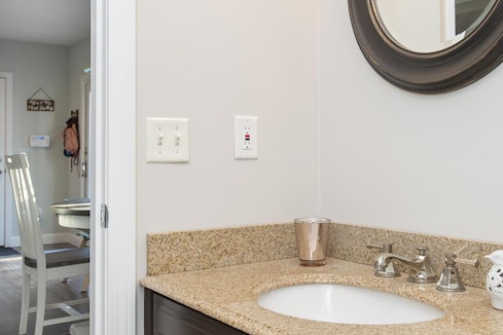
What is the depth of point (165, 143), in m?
1.606
